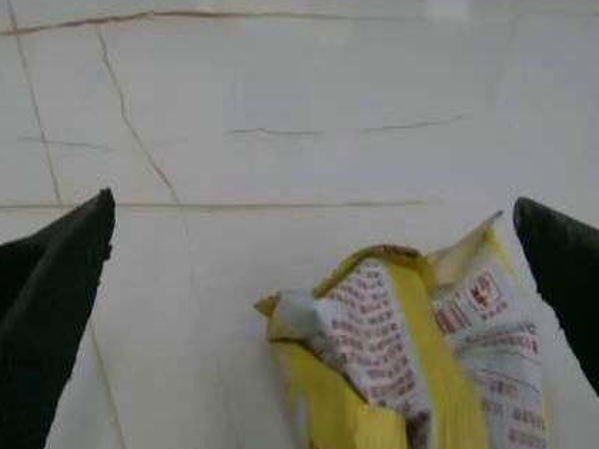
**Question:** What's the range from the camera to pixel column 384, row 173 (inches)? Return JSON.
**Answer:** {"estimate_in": 7.9}

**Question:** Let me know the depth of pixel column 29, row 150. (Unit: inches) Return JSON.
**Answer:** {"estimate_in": 8.0}

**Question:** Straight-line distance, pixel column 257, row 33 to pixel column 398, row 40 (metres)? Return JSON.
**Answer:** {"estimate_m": 0.079}

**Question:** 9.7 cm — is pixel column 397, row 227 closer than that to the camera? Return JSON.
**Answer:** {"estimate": false}

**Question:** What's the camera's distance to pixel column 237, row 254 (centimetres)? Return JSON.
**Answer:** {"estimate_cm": 17.6}

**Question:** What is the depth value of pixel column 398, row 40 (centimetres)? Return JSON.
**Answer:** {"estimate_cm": 25.7}

